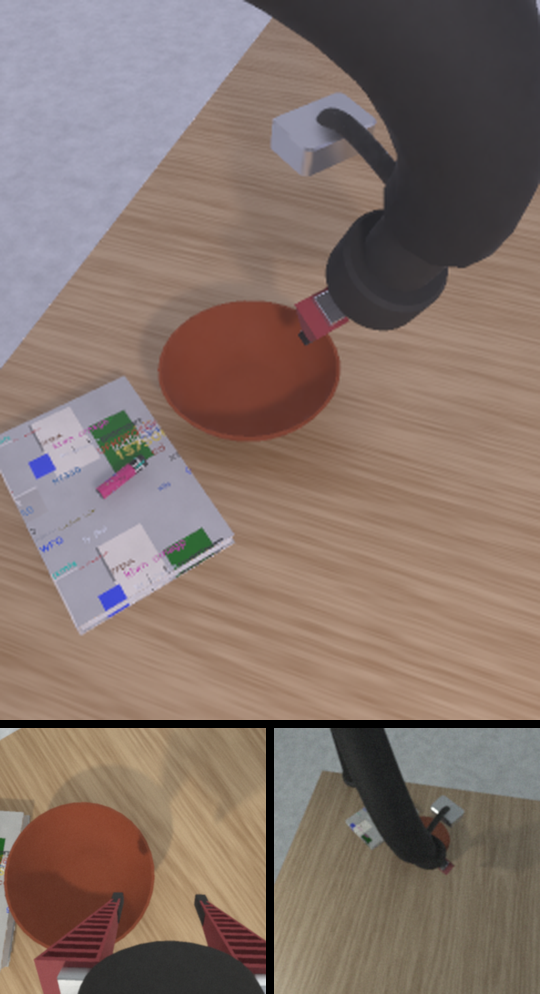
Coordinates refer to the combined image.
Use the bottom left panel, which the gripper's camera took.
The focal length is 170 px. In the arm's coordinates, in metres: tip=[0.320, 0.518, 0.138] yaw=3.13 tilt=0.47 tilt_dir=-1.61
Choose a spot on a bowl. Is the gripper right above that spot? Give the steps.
Bowl: pixel (76, 870)
Going straight down, the gripper lands at: (155, 891)
Gap right in the image ≈ -0.097 m
Gap up in the image ≈ 0.024 m
Image right, in the arm's axes = (cos(yaw), sin(yaw)) = (cos(3.13), sin(3.13)) = (-1.000, 0.012)
Image up, in the arm's axes = (-sin(yaw), cos(yaw)) = (-0.012, -1.000)
Move = gap right × image right + gap up × image up = -0.097 × (-1.000, 0.012) + 0.024 × (-0.012, -1.000) = (0.097, -0.025) m
Goal = tip + move = (0.320, 0.518) + (0.097, -0.025) = (0.417, 0.493) m
Length of the move = √(0.097² + (-0.025)²) = 0.100 m
Lined up (within 0.02 m)? 0.100 ≥ 0.02, so no
